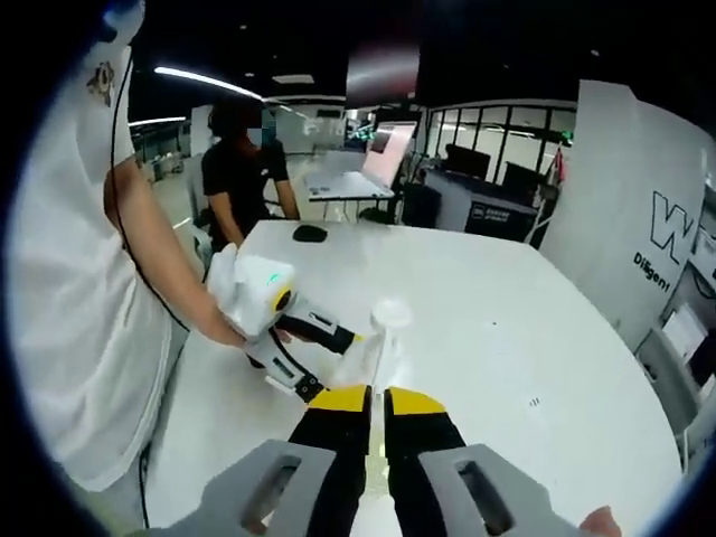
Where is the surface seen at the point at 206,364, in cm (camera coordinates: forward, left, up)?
(29.0, 25.7, -13.5)

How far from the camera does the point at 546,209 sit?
6.765ft

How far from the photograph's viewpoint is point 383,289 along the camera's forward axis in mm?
525

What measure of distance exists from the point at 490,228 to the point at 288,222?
2196 millimetres

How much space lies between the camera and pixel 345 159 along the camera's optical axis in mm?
3725

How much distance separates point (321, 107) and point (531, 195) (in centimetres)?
458.0

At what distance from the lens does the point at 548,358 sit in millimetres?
389

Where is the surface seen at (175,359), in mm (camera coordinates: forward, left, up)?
(261, 305, -128)

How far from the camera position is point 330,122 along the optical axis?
436.4 cm

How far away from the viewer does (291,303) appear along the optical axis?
0.236 m

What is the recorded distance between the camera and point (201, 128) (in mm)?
3949

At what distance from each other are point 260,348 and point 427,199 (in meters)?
2.888

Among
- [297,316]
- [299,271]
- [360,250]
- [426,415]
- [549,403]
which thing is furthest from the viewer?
[360,250]

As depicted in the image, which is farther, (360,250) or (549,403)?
(360,250)

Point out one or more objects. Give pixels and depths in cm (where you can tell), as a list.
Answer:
- bottle (358,363)
- dark mouse (309,233): 68.0 cm
- laptop (382,157): 77.0 cm

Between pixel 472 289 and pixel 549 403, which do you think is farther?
pixel 472 289

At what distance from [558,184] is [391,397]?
2.879 meters

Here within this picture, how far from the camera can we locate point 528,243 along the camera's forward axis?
7.704ft
